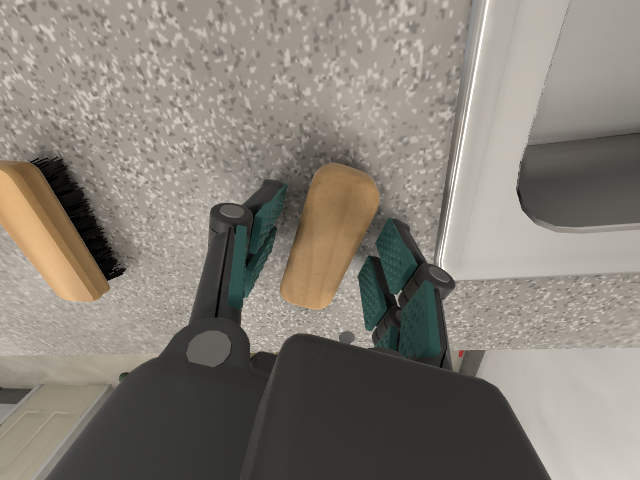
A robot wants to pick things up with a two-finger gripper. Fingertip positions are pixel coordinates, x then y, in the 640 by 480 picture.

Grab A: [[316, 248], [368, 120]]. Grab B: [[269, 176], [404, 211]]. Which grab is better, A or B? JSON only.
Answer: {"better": "B", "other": "finger_hits_object"}

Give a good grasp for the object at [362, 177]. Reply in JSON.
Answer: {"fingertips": [[282, 217], [366, 243]]}

